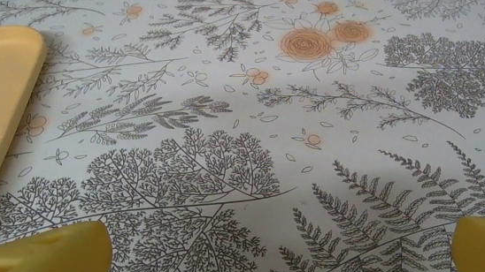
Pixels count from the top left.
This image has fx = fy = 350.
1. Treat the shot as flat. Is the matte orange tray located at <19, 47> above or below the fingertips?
Above.
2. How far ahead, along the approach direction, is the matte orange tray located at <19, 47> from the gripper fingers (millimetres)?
188 millimetres.
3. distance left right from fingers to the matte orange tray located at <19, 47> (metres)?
0.198 metres left.
